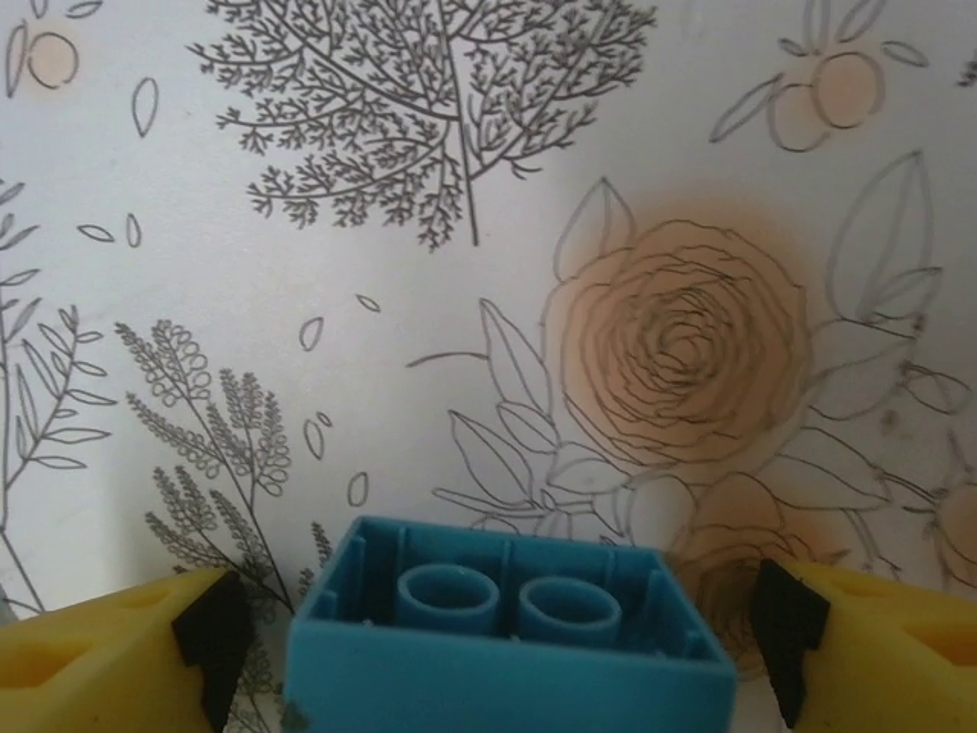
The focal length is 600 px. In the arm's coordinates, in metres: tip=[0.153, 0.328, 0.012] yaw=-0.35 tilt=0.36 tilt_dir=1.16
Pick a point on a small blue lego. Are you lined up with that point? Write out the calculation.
Small blue lego: at (469, 648)
Spot straight below the gripper: (500, 593)
Gap right in the picture ≈ -0.004 m
Gap up in the picture ≈ 0.009 m (as if seen from straight overhead; perspective puts the point's pixel below the landing spot)
Picture right, in the arm's axes = (cos(yaw), sin(yaw)) = (cos(-0.35), sin(-0.35)) = (0.939, -0.343)
Picture up, in the arm's axes = (-sin(yaw), cos(yaw)) = (0.343, 0.939)
Move = gap right × picture right + gap up × picture up = -0.004 × (0.939, -0.343) + 0.009 × (0.343, 0.939) = (-0.001, 0.010) m
New position = tip + move = (0.153, 0.328) + (-0.001, 0.010) = (0.152, 0.338) m
Length of the move = √((-0.001)² + 0.010²) = 0.010 m
Lined up (within 0.02 m)? 0.010 < 0.02, so yes
